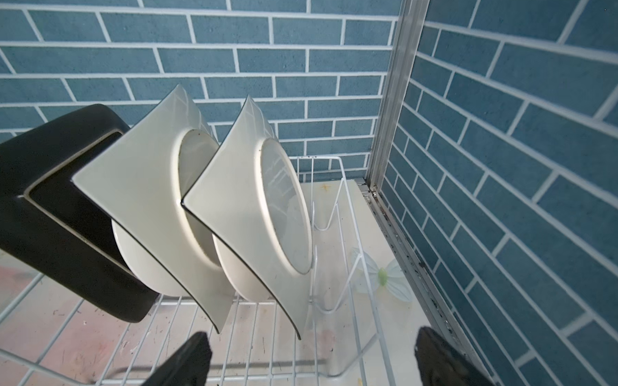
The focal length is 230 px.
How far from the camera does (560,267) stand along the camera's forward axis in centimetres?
22.3

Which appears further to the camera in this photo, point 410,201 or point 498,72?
point 410,201

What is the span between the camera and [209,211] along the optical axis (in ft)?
0.541

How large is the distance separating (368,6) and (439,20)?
0.117m

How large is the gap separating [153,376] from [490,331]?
1.298ft

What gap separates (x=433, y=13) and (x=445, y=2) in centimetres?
2.7

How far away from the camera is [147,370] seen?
0.264m

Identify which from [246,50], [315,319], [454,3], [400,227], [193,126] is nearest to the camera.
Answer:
[193,126]

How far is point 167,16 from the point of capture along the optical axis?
1.241 ft

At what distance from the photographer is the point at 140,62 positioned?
15.94 inches

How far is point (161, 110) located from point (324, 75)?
1.049 ft

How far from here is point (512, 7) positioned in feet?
0.881

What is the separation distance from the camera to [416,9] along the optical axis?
16.35 inches

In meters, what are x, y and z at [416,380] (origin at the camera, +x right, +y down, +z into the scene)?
(0.125, 0.206, 0.262)

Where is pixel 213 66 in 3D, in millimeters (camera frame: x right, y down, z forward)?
(-168, -206, 425)

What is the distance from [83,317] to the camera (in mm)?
309

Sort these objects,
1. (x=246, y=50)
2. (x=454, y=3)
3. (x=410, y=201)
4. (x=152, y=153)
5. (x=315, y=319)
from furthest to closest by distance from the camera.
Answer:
(x=410, y=201), (x=246, y=50), (x=454, y=3), (x=315, y=319), (x=152, y=153)

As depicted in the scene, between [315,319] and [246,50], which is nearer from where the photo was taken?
[315,319]

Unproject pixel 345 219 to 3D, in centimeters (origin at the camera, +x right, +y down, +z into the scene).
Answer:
(7.3, 5.2, 46.8)

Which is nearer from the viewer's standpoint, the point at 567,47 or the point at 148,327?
the point at 567,47

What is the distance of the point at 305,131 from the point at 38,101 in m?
0.469

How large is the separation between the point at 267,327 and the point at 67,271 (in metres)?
0.219

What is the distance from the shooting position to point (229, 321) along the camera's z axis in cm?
30.7
